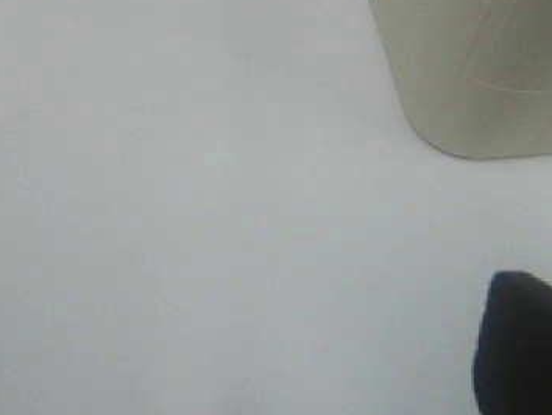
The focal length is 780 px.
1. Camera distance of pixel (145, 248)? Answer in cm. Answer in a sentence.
The camera depth at pixel (145, 248) is 37 cm.
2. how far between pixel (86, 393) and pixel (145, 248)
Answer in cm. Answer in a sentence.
distance from pixel (86, 393) to pixel (145, 248) is roughly 7 cm
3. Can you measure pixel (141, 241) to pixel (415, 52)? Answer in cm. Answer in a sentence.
The straight-line distance between pixel (141, 241) and pixel (415, 52) is 16 cm.
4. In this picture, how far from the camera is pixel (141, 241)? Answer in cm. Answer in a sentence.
Relative to the camera, pixel (141, 241) sits at a depth of 37 cm.
